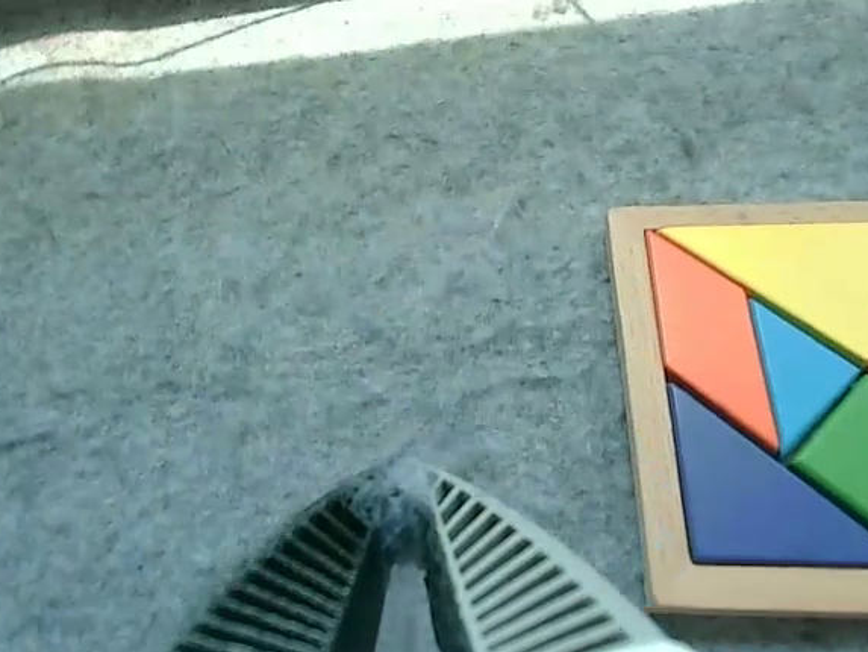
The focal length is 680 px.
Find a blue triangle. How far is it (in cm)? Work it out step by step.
Location: (808, 378)
Opposite edges: (766, 377), (846, 360)
Apparent size = sqrt((846 - 766)^2 + (377 - 360)^2) = 82 px
Real size: about 2.1 cm
Distance from the camera = focal length * real size / apparent size = 680 * 2.1 / 82 = 17.4 cm
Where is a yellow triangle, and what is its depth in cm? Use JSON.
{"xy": [852, 279], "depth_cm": 19.1}
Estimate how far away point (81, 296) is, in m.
0.227
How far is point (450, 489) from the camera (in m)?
0.123
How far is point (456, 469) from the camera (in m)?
0.184
